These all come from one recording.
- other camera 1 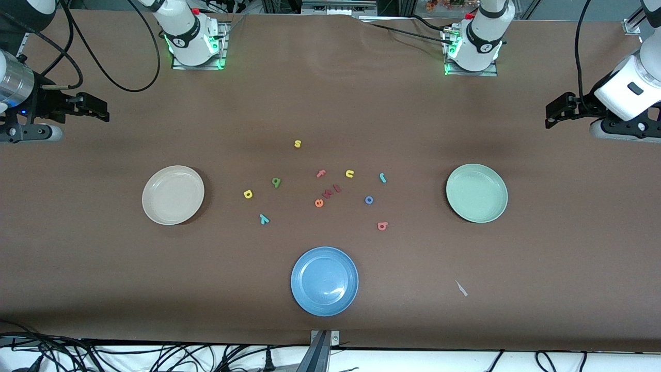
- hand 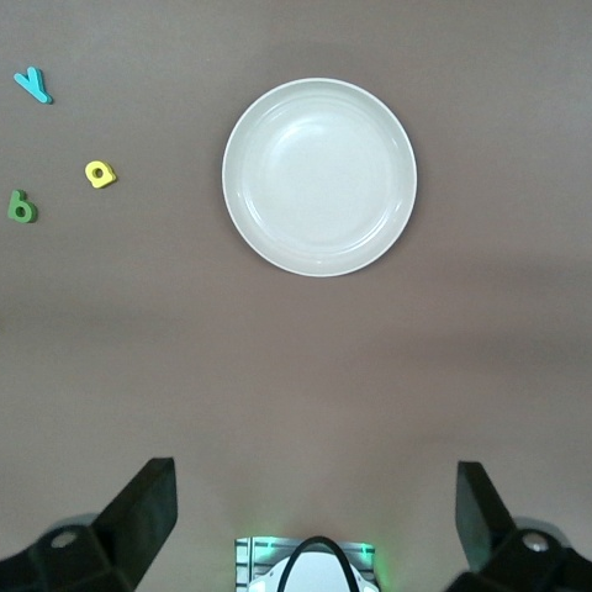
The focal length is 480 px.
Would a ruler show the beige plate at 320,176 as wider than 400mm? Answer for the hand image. no
